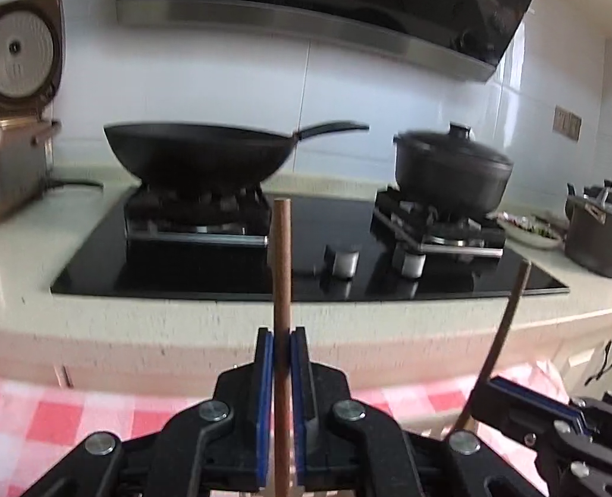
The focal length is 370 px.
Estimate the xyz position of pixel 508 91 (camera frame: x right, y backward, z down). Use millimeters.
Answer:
(643, -949, -489)

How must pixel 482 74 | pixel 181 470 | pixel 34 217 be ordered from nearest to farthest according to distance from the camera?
pixel 181 470, pixel 34 217, pixel 482 74

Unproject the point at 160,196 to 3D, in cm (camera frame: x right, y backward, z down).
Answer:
(-21.1, -50.1, -7.6)

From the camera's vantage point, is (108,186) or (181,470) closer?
(181,470)

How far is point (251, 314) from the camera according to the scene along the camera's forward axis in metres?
0.374

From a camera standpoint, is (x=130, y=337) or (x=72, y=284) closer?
(x=130, y=337)

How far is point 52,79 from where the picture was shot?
1.921ft

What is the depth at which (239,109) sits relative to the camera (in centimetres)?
80.6

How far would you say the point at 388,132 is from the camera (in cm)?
91.5

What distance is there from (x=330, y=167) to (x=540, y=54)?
85.6 cm

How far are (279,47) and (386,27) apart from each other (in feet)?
0.828

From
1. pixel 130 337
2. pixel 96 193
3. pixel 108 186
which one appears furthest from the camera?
pixel 108 186

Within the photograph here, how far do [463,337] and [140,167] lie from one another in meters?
0.477

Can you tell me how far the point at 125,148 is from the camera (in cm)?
44.8

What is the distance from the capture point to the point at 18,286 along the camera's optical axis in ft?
1.083

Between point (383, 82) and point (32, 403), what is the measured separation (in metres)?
0.960

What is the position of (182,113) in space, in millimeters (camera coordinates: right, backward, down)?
(-281, -776, -313)

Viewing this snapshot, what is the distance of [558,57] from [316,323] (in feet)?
4.226

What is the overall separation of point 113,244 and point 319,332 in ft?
1.019

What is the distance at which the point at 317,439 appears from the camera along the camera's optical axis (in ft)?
0.243

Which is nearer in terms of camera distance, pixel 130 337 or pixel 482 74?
pixel 130 337

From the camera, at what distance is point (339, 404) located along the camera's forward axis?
8.2 cm

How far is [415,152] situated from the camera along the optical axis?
1.995 feet
